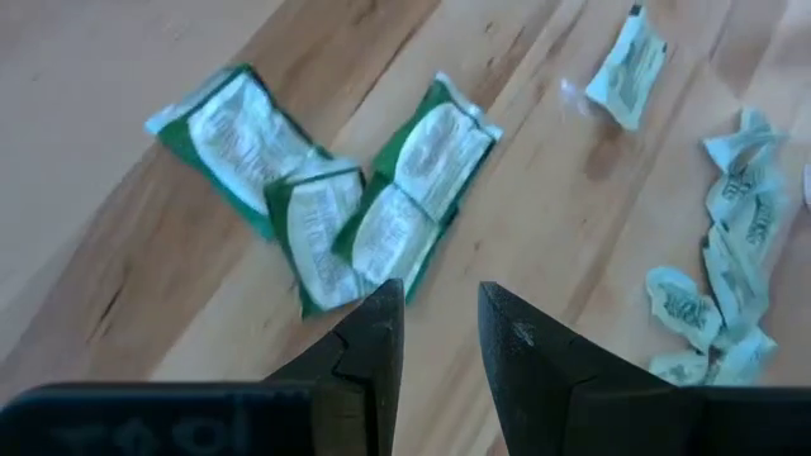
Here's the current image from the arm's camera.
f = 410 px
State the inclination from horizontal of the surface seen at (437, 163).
~9 degrees
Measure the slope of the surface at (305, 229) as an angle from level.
~3 degrees
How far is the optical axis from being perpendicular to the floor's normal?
~68 degrees
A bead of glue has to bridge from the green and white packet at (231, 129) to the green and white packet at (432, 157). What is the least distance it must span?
~2 cm
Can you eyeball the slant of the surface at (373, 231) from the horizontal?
~4 degrees
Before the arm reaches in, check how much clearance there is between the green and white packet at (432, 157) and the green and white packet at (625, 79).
~6 cm
